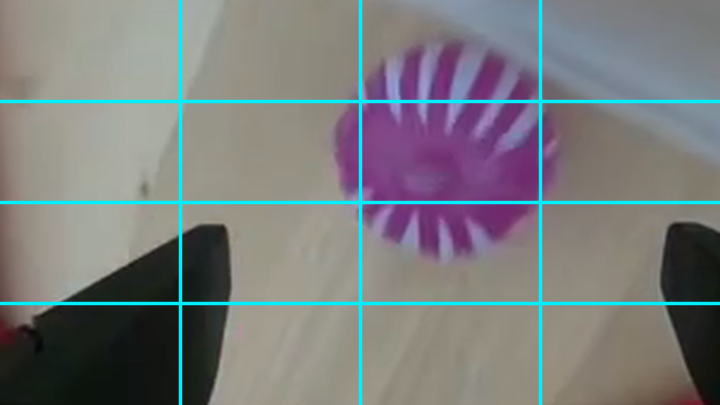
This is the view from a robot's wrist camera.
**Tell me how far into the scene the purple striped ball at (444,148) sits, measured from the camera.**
~177 millimeters

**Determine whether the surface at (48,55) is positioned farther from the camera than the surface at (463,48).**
yes

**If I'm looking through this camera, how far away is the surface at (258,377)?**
~256 millimeters

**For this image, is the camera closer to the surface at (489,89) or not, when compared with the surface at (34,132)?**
yes

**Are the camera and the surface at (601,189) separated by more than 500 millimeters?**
no

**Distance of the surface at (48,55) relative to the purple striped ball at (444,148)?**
~139 millimeters

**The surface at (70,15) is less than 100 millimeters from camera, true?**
no

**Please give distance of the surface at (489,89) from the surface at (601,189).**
~55 millimeters

